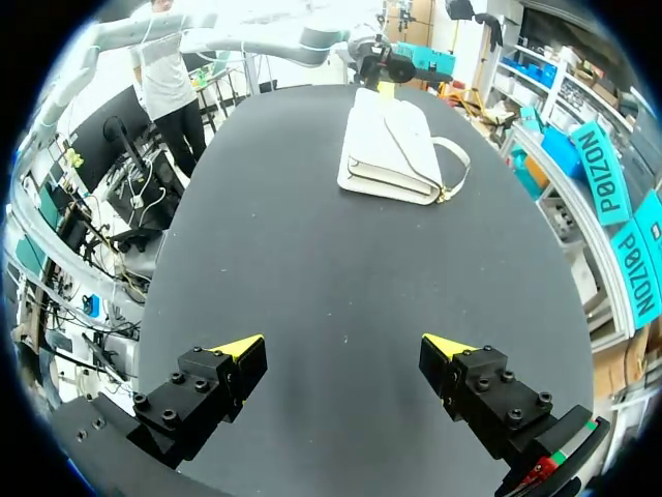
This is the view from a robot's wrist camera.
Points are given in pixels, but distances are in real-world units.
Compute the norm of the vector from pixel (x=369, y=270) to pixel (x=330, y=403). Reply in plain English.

Around 5.7 inches.

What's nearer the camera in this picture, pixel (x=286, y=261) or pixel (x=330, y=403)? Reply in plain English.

Should be pixel (x=330, y=403).

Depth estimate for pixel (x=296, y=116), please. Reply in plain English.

Pixel (x=296, y=116) sits about 17.3 inches away.

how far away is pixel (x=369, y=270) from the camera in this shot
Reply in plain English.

The depth is 9.4 inches.

